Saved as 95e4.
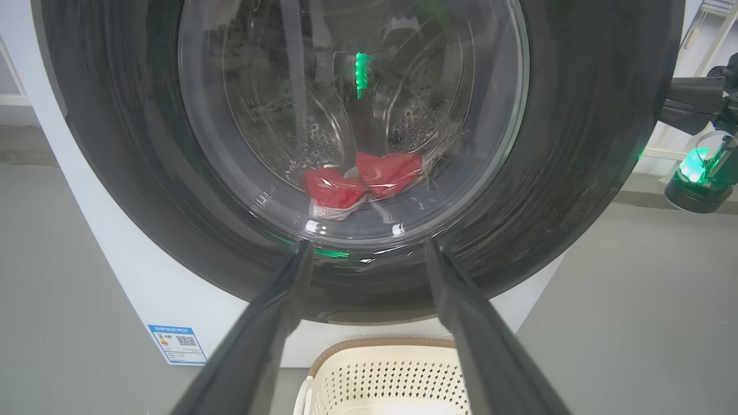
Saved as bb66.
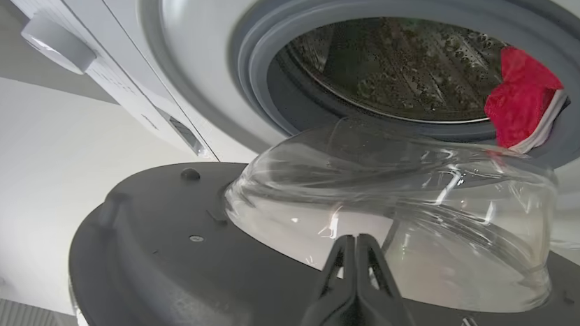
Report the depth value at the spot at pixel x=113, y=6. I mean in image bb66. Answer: Estimated at 25.8 cm.
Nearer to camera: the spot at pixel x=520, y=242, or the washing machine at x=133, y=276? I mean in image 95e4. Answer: The spot at pixel x=520, y=242 is closer.
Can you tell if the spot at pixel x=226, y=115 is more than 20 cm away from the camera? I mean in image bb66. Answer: yes
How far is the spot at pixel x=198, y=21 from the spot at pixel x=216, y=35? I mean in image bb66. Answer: Close to 1.7 cm.
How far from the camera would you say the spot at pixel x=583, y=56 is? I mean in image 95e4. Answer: The depth is 20.6 cm.
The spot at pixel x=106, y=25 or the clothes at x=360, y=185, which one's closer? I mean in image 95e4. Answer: The spot at pixel x=106, y=25.
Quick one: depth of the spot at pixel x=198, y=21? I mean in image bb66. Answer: I'd say 26.0 cm.
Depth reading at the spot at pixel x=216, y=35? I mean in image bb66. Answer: That's 27.4 cm.
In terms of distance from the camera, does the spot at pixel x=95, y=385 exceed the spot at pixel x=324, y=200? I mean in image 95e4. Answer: yes
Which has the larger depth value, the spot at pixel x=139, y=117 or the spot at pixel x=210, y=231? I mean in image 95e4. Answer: The more distant is the spot at pixel x=210, y=231.
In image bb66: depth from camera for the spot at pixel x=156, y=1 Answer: Its depth is about 24.0 cm.
